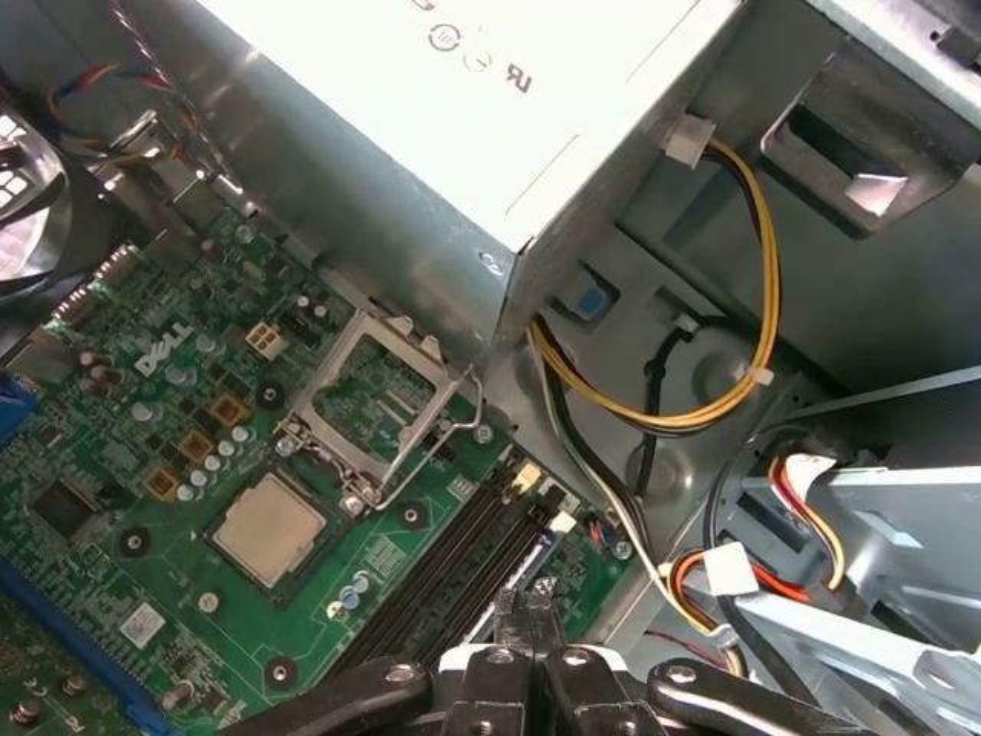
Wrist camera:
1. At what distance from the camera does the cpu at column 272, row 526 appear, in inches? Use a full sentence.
The cpu at column 272, row 526 is at a depth of 9.1 in.
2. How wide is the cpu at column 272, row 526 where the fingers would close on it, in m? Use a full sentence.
Side to side, the width of the cpu at column 272, row 526 is about 0.034 m.
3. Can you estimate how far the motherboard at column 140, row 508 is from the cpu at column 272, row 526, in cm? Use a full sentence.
As the crow flies, the cpu at column 272, row 526 to the motherboard at column 140, row 508 is 5.4 cm.
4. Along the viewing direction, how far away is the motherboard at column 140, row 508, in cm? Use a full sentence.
Looking through the camera, the motherboard at column 140, row 508 is about 23.4 cm away.
